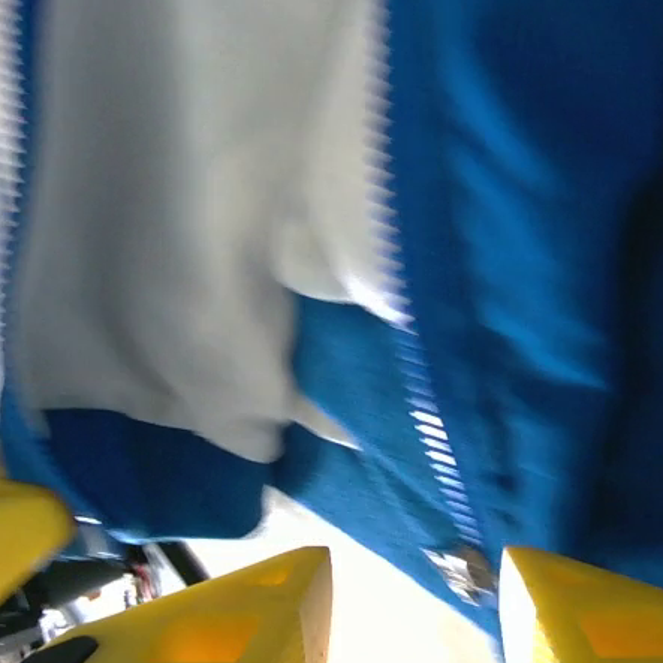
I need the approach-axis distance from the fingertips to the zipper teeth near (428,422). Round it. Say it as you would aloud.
Four centimetres

